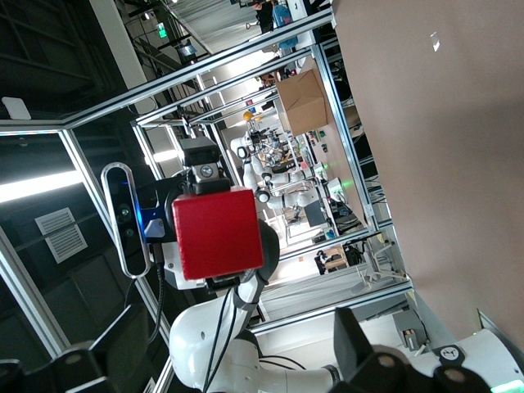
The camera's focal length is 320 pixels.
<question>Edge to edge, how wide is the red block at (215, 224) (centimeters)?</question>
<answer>5.5</answer>
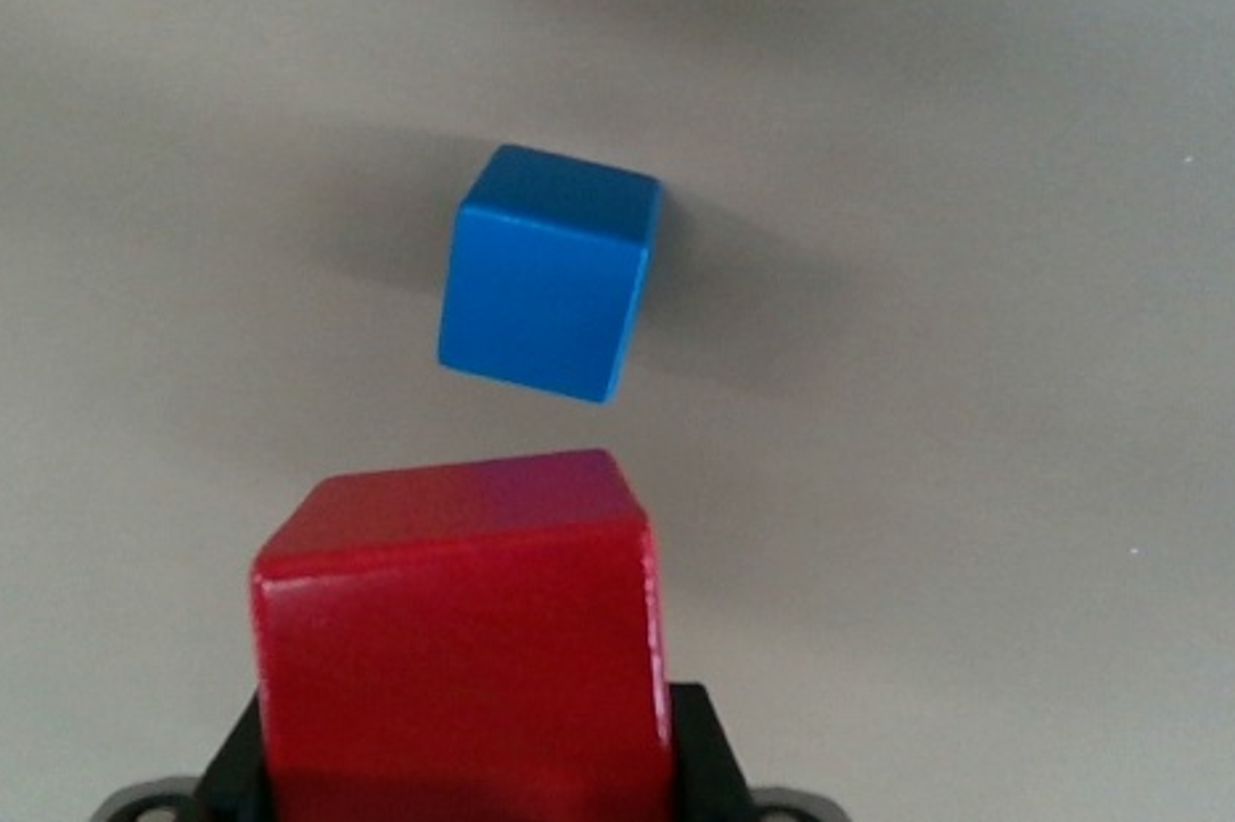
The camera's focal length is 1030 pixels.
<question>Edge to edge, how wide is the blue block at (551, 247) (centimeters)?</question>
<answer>4.8</answer>
